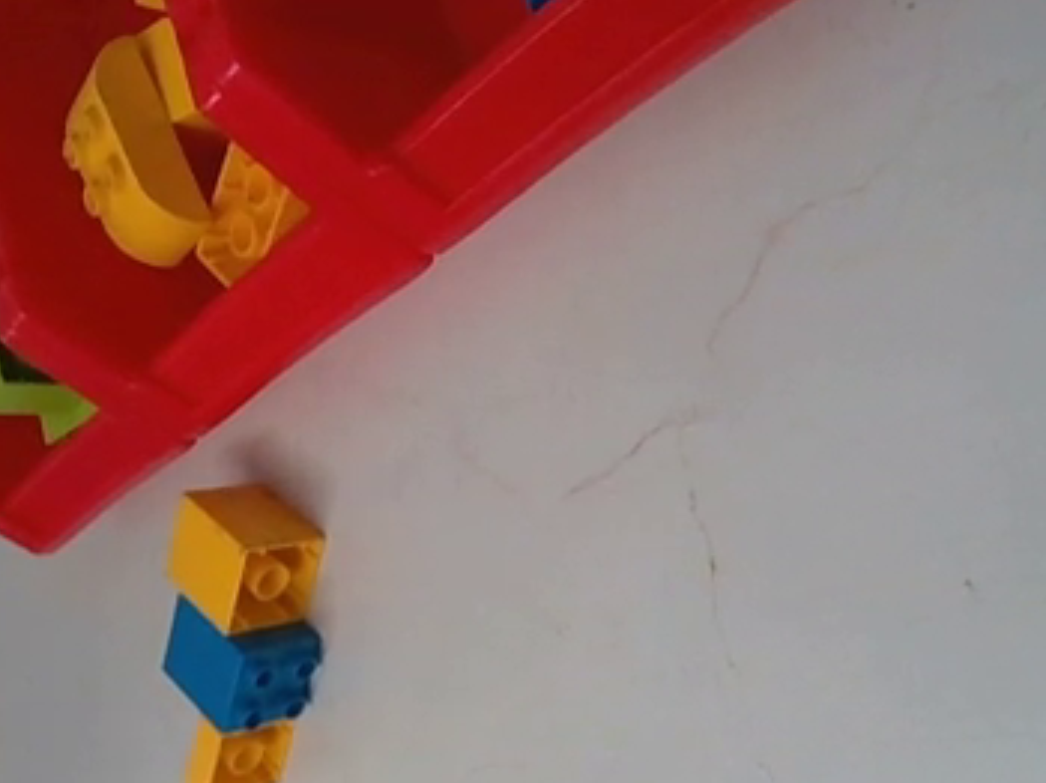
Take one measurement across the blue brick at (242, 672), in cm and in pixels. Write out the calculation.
Actual span ≈ 5.1 cm
Endpoints: (165, 657), (312, 686)
Span in the image = sqrt((312 - 165)^2 + (686 - 657)^2) = 150 px
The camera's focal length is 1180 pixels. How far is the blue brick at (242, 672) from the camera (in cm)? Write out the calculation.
Distance from the camera = focal length * actual span / span in the image = 1180 * 5.1 / 150 = 40.1 cm
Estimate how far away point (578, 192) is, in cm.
29.1
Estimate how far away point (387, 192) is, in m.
0.274
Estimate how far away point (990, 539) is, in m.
0.228
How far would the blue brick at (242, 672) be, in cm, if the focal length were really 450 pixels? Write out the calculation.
Distance from the camera = focal length * actual span / span in the image = 450 * 5.1 / 150 = 15.3 cm
